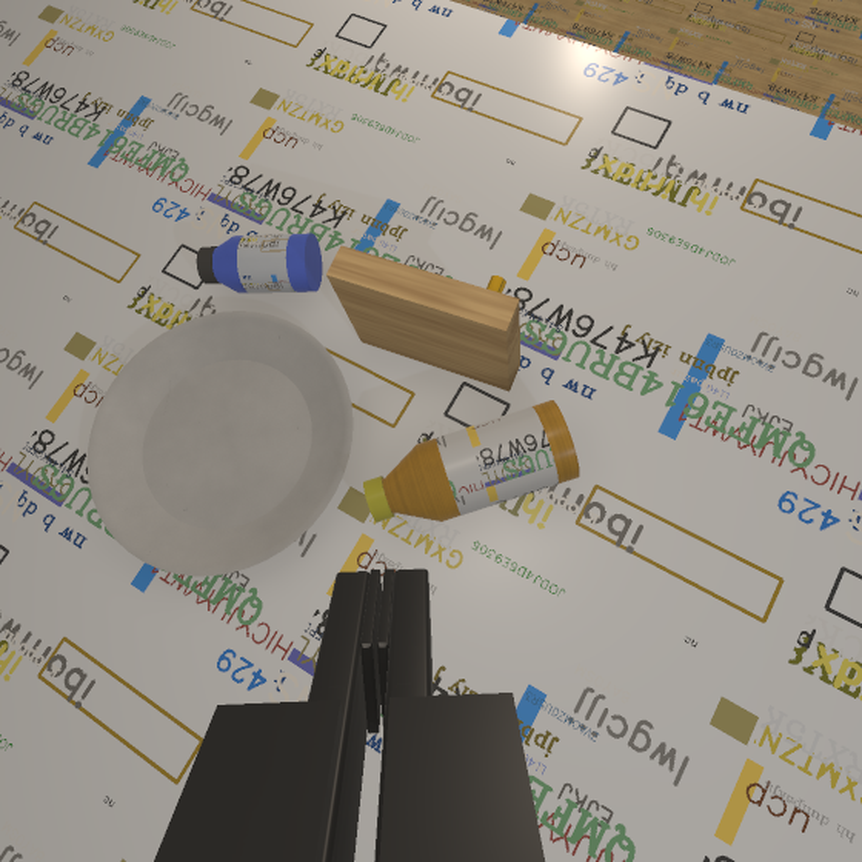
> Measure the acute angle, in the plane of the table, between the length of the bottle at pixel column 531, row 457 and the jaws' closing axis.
14°.
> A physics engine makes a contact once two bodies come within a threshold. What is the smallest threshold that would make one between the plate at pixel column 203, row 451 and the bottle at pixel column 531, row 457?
2.2 cm.
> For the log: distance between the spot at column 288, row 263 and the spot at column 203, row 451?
16.1 cm.
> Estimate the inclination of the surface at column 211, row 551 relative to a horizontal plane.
25°.
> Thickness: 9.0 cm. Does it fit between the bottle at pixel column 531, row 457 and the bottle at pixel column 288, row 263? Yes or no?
Yes.
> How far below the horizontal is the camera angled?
70°.
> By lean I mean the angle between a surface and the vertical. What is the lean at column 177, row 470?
90°.
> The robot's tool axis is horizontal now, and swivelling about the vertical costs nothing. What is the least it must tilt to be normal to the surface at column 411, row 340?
0°.
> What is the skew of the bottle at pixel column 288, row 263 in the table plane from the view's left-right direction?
3°.
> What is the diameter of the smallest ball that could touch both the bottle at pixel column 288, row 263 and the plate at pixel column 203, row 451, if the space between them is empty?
1.7 cm.
